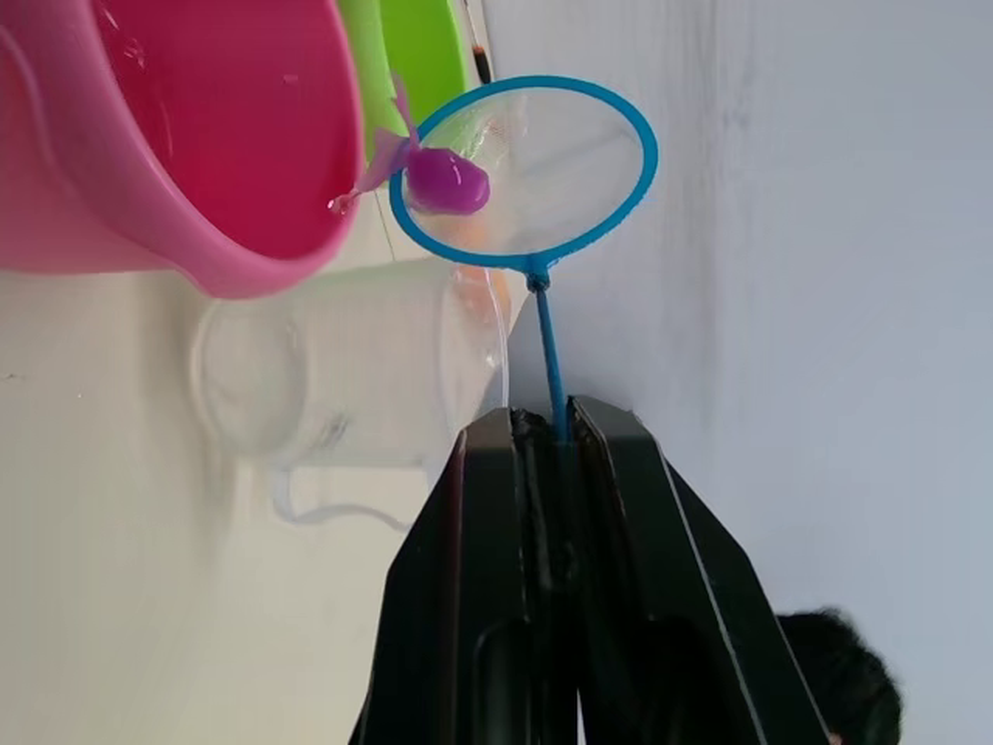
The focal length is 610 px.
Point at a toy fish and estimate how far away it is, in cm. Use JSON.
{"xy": [446, 185], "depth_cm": 17.7}
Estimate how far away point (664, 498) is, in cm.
6.4
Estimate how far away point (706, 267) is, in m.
0.701
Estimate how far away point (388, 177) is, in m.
0.179
